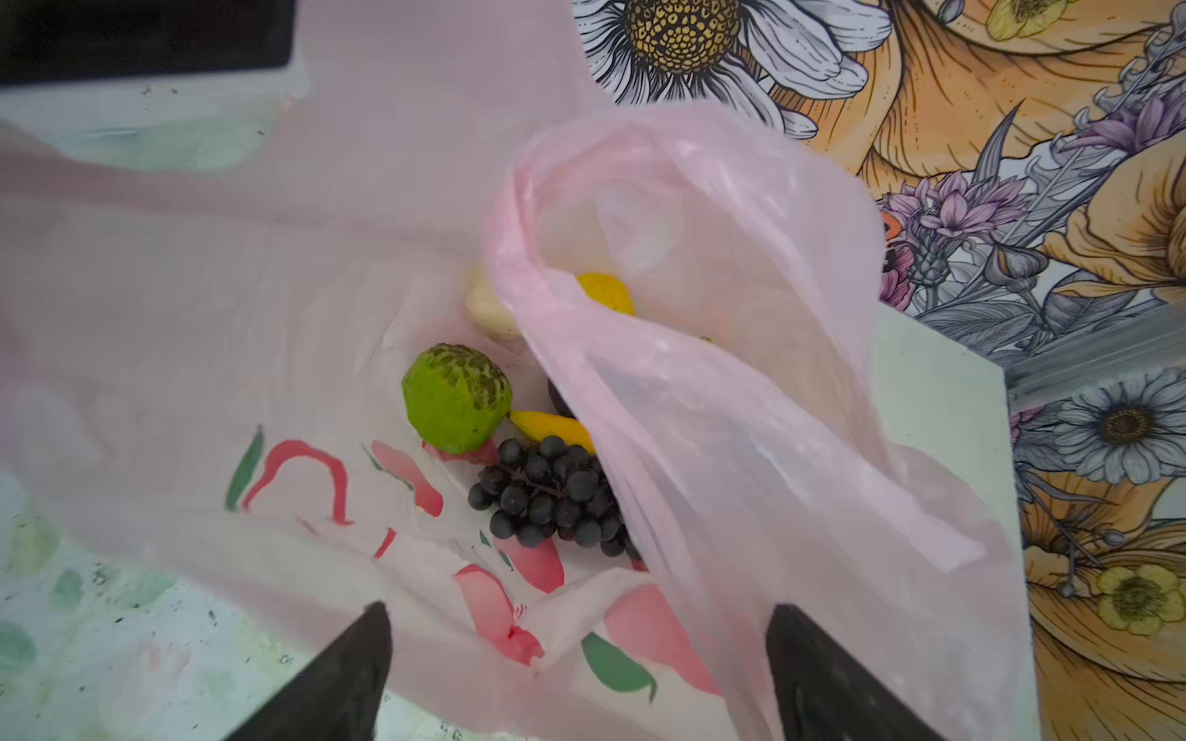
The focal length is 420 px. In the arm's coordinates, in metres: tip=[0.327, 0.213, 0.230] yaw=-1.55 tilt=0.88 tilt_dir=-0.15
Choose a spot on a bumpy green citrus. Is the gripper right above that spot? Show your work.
Bumpy green citrus: pixel (458, 408)
Spot straight below the gripper: (511, 594)
Error right in the image ≈ -0.046 m
Error up in the image ≈ 0.107 m
Image right, in the arm's axes = (cos(yaw), sin(yaw)) = (cos(-1.55), sin(-1.55)) = (0.021, -1.000)
Image up, in the arm's axes = (-sin(yaw), cos(yaw)) = (1.000, 0.021)
Move = error right × image right + error up × image up = -0.046 × (0.021, -1.000) + 0.107 × (1.000, 0.021) = (0.106, 0.048) m
Target = tip + move = (0.327, 0.213) + (0.106, 0.048) = (0.433, 0.261) m
Distance to move = √(0.106² + 0.048²) = 0.116 m
Lined up (within 0.02 m)? 0.116 ≥ 0.02, so no
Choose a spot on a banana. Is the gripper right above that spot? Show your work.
Banana: pixel (555, 428)
Spot straight below the gripper: (511, 594)
Error right in the image ≈ 0.023 m
Error up in the image ≈ 0.107 m
Image right, in the arm's axes = (cos(yaw), sin(yaw)) = (cos(-1.55), sin(-1.55)) = (0.021, -1.000)
Image up, in the arm's axes = (-sin(yaw), cos(yaw)) = (1.000, 0.021)
Move = error right × image right + error up × image up = 0.023 × (0.021, -1.000) + 0.107 × (1.000, 0.021) = (0.107, -0.021) m
Target = tip + move = (0.327, 0.213) + (0.107, -0.021) = (0.434, 0.192) m
Distance to move = √(0.107² + (-0.021)²) = 0.109 m
Lined up (within 0.02 m)? 0.109 ≥ 0.02, so no
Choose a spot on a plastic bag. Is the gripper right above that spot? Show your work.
Plastic bag: pixel (224, 307)
Spot straight below the gripper: (511, 594)
Error right in the image ≈ -0.230 m
Error up in the image ≈ 0.190 m
Image right, in the arm's axes = (cos(yaw), sin(yaw)) = (cos(-1.55), sin(-1.55)) = (0.021, -1.000)
Image up, in the arm's axes = (-sin(yaw), cos(yaw)) = (1.000, 0.021)
Move = error right × image right + error up × image up = -0.230 × (0.021, -1.000) + 0.190 × (1.000, 0.021) = (0.185, 0.234) m
Target = tip + move = (0.327, 0.213) + (0.185, 0.234) = (0.512, 0.447) m
Distance to move = √(0.185² + 0.234²) = 0.298 m
Lined up (within 0.02 m)? 0.298 ≥ 0.02, so no
